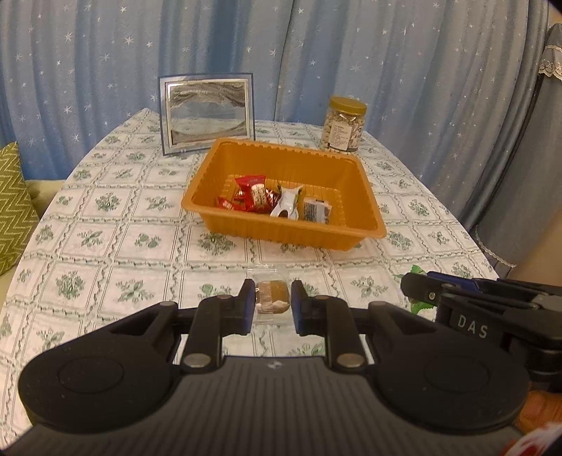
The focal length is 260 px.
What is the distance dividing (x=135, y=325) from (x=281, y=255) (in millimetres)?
287

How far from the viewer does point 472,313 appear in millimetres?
92

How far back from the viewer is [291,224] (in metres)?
0.317

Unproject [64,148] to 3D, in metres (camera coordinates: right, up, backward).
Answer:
(-0.791, 0.279, -0.726)

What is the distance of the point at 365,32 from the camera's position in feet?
2.070

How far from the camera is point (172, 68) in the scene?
66.3 centimetres

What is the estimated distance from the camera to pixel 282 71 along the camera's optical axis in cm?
70.5

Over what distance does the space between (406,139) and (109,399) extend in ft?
3.793

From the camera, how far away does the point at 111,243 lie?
325 mm

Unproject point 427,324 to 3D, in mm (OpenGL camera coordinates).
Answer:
(52, -35, -73)

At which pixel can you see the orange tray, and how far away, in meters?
(281, 232), 0.348 meters

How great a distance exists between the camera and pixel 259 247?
36.5cm

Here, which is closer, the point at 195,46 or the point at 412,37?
the point at 195,46

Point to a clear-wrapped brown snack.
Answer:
[269,296]

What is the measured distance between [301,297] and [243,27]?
766 mm

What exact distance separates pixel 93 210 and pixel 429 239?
0.596 meters

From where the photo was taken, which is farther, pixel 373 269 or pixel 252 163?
pixel 252 163

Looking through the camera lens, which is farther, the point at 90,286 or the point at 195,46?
the point at 195,46

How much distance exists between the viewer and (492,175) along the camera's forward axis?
3.261 ft
